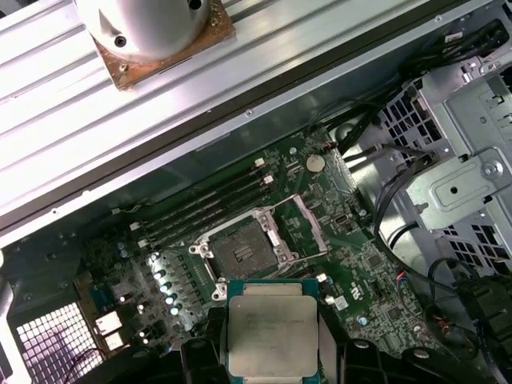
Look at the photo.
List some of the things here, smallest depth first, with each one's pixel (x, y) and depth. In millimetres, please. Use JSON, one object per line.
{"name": "black cable", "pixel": [491, 363], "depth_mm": 259}
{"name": "black cable", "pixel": [431, 274], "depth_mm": 325}
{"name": "black cable", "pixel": [470, 346], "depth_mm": 327}
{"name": "green motherboard", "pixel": [292, 208], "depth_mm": 345}
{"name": "black cable", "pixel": [409, 227], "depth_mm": 346}
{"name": "black cable", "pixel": [376, 149], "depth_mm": 362}

